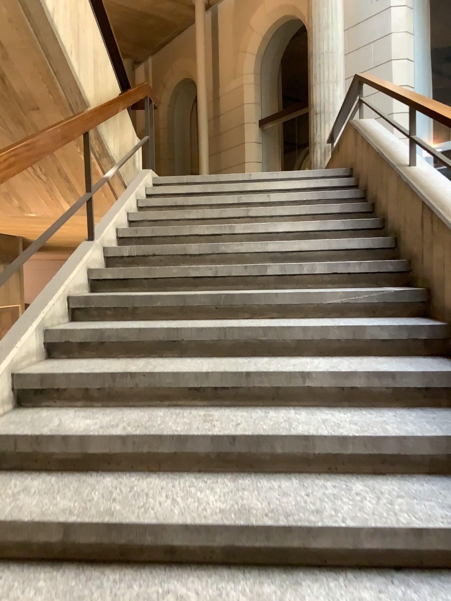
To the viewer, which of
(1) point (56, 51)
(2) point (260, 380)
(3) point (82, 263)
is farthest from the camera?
(1) point (56, 51)

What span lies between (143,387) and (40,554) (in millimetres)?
754

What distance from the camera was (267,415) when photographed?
6.28 ft

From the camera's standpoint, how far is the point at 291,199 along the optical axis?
13.6ft

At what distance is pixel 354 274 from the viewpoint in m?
2.98

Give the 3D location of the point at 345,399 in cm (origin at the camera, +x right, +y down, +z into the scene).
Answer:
(50, 44, 208)

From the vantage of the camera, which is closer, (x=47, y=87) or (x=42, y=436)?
(x=42, y=436)

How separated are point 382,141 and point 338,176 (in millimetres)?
613

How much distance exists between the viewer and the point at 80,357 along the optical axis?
7.95 ft

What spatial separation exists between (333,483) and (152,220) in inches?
106

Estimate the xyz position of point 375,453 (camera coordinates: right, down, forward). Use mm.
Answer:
(519, 547, 1719)

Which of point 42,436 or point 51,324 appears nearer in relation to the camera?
point 42,436

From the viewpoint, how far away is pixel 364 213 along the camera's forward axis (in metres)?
3.86

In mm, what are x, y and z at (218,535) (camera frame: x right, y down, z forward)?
(-17, 695, 1441)

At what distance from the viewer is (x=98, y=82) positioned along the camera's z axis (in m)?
3.80

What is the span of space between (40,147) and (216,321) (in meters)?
1.24

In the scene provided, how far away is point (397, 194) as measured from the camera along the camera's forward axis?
10.5 feet

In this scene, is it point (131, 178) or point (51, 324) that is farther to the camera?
point (131, 178)

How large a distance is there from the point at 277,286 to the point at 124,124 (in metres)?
2.77

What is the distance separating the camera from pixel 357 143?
4.20m

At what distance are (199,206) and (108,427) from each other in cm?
259

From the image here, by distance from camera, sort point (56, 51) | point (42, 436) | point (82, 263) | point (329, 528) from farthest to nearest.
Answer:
point (56, 51), point (82, 263), point (42, 436), point (329, 528)

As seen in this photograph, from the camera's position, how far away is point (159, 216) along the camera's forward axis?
3.97 metres
